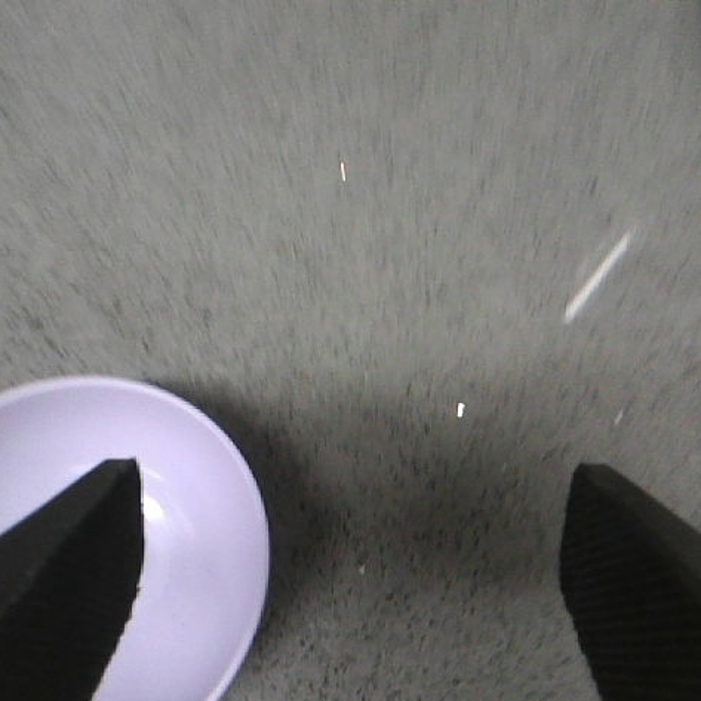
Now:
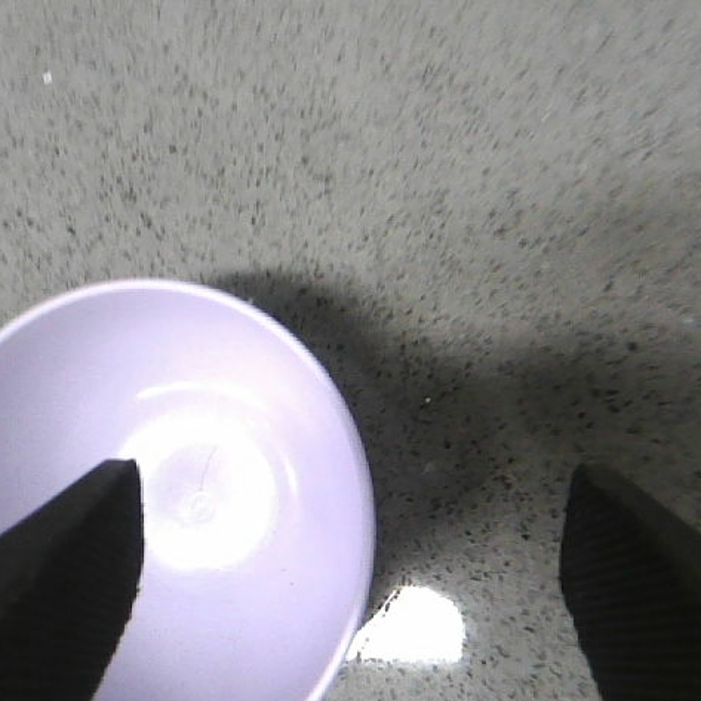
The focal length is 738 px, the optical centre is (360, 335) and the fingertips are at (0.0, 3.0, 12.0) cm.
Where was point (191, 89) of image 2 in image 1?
[93, 244]
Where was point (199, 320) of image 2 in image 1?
[117, 411]
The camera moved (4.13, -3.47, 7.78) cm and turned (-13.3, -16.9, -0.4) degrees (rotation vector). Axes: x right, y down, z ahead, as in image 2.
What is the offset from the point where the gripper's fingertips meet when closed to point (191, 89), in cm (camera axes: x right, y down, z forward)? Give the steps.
Same point in image 1: (93, 244)
Lens distortion: small
With the camera's turn undone = (93, 244) rotated by (13.3, 16.9, 0.4) degrees = (315, 71)
Parallax in x = 315 - 191 = 124 px
Pixels from centre = 315 - 360 = -45 px
Depth = (focal length * move right - pixels from centre * move ahead) / parallax = (738 * 4.13 - (-45) * 7.78) / 124 = (3047.94 - (-350.1)) / 124 = 3398.04 / 124 = 27.4 cm
Right of the camera = (x - centre x) * depth / focal length = (191 - 360) * 27.4 / 738 = -6.3 cm
Down from the camera = (y - centre y) * depth / focal length = (89 - 335) * 27.4 / 738 = -9.1 cm
From the fingertips = (right, down, depth) - fingertips = (-6.3, -9.1, 27.4) - (0.0, 3.0, 12.0) = (-6.3, -12.1, 15.4) cm
If I closed now, would that point be between the fingertips? no
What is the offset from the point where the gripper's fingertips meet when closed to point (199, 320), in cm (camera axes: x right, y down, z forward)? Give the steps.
Same point in image 1: (117, 411)
Lens distortion: small
With the camera's turn undone = (117, 411) rotated by (13.3, 16.9, 0.4) degrees = (343, 237)
Parallax in x = 343 - 199 = 144 px
Pixels from centre = 343 - 360 = -17 px
Depth = (focal length * move right - pixels from centre * move ahead) / parallax = (738 * 4.13 - (-17) * 7.78) / 144 = (3047.94 - (-132.26)) / 144 = 3180.2 / 144 = 22.1 cm
Right of the camera = (x - centre x) * depth / focal length = (199 - 360) * 22.1 / 738 = -4.8 cm
Down from the camera = (y - centre y) * depth / focal length = (320 - 335) * 22.1 / 738 = -0.4 cm
From the fingertips = (right, down, depth) - fingertips = (-4.8, -0.4, 22.1) - (0.0, 3.0, 12.0) = (-4.8, -3.4, 10.1) cm
If I closed now, would that point be between the fingertips? no
